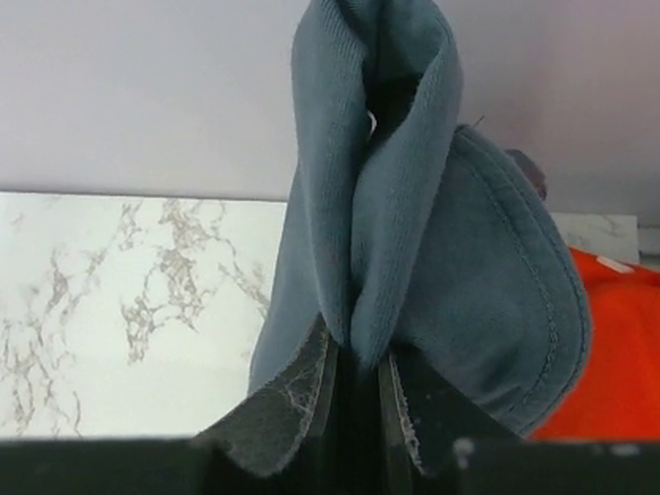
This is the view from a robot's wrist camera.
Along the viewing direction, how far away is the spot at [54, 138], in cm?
Close to 46.0 cm.
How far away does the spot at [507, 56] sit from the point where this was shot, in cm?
It's about 30.0 cm away.
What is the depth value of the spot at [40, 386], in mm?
The camera is 483 mm from the spot at [40, 386].
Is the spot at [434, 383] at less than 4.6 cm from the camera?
No
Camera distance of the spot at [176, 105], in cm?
Its depth is about 39.2 cm.
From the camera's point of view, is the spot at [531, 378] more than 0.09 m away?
Yes
